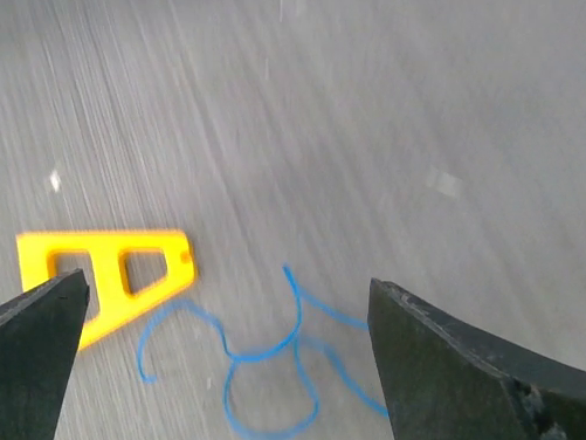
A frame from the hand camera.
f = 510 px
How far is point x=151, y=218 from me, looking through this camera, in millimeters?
370 mm

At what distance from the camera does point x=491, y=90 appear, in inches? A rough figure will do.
15 in

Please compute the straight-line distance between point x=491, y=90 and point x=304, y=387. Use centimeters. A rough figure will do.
25 cm

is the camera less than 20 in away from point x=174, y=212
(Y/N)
Y

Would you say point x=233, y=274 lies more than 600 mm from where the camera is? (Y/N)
N

